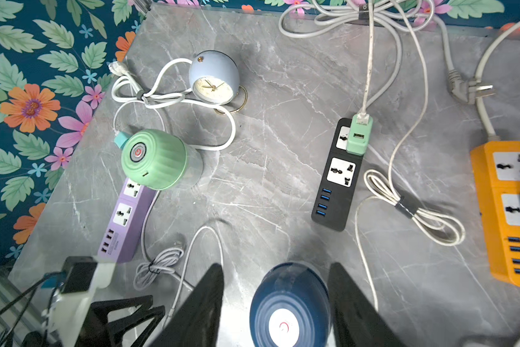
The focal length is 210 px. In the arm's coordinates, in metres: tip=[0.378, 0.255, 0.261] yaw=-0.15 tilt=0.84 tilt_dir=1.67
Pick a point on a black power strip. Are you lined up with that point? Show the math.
Black power strip: pixel (337, 174)
Where the gripper would land, going straight down: (312, 247)
Error right in the image ~ 0.044 m
Error up in the image ~ 0.096 m
Image right, in the arm's axes = (cos(yaw), sin(yaw)) = (cos(-0.15), sin(-0.15)) = (0.989, -0.149)
Image up, in the arm's axes = (-sin(yaw), cos(yaw)) = (0.149, 0.989)
Move = error right * image right + error up * image up = 0.044 * (0.989, -0.149) + 0.096 * (0.149, 0.989) = (0.058, 0.088) m
Target = tip + move = (0.378, 0.255) + (0.058, 0.088) = (0.436, 0.343) m
Length of the move = sqrt(0.058**2 + 0.088**2) = 0.105 m
Lined up (within 0.02 m)? 0.105 >= 0.02, so no
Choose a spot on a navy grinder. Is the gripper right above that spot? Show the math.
Navy grinder: pixel (289, 306)
Where the gripper would land, going straight down: (312, 247)
Error right in the image ~ -0.017 m
Error up in the image ~ -0.046 m
Image right, in the arm's axes = (cos(yaw), sin(yaw)) = (cos(-0.15), sin(-0.15)) = (0.989, -0.149)
Image up, in the arm's axes = (-sin(yaw), cos(yaw)) = (0.149, 0.989)
Move = error right * image right + error up * image up = -0.017 * (0.989, -0.149) + (-0.046) * (0.149, 0.989) = (-0.024, -0.043) m
Target = tip + move = (0.378, 0.255) + (-0.024, -0.043) = (0.354, 0.212) m
Length of the move = sqrt((-0.024)**2 + (-0.043)**2) = 0.049 m
Lined up (within 0.02 m)? 0.049 >= 0.02, so no
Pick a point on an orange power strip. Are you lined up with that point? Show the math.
Orange power strip: pixel (516, 212)
Where the gripper would land, going straight down: (312, 247)
Error right in the image ~ 0.239 m
Error up in the image ~ 0.040 m
Image right, in the arm's axes = (cos(yaw), sin(yaw)) = (cos(-0.15), sin(-0.15)) = (0.989, -0.149)
Image up, in the arm's axes = (-sin(yaw), cos(yaw)) = (0.149, 0.989)
Move = error right * image right + error up * image up = 0.239 * (0.989, -0.149) + 0.040 * (0.149, 0.989) = (0.242, 0.004) m
Target = tip + move = (0.378, 0.255) + (0.242, 0.004) = (0.620, 0.259) m
Length of the move = sqrt(0.242**2 + 0.004**2) = 0.242 m
Lined up (within 0.02 m)? 0.242 >= 0.02, so no
